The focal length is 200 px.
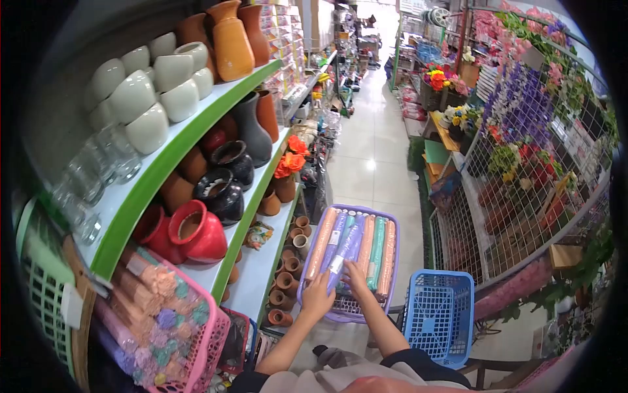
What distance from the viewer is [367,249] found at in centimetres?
72.3

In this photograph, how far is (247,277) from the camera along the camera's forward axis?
0.859 meters

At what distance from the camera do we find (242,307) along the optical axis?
754 millimetres

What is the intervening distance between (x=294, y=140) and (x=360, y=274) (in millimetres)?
650

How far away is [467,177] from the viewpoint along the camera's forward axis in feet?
3.534

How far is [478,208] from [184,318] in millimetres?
1400

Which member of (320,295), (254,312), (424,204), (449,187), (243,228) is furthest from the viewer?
(424,204)

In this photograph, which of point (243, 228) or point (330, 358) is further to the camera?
point (330, 358)

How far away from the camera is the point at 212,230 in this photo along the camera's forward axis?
0.437 m

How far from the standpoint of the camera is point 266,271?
2.885 feet

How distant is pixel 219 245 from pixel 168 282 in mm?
202

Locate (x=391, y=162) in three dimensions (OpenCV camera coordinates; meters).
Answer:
(0.843, -0.368, 2.187)

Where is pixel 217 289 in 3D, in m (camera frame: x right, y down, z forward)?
(-0.284, 0.265, 0.467)

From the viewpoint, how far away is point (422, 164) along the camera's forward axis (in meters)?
1.908

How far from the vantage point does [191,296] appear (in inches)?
13.38

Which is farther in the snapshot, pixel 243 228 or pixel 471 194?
pixel 471 194

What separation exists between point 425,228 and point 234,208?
167.2cm

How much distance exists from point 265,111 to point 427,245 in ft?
5.309

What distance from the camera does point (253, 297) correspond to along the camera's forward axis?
2.599 feet

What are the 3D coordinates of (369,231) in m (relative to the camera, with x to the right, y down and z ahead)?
(0.199, 0.144, 0.765)

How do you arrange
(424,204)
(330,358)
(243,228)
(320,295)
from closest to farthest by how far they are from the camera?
(320,295), (243,228), (330,358), (424,204)

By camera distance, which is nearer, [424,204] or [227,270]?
[227,270]

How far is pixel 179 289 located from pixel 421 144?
7.473ft
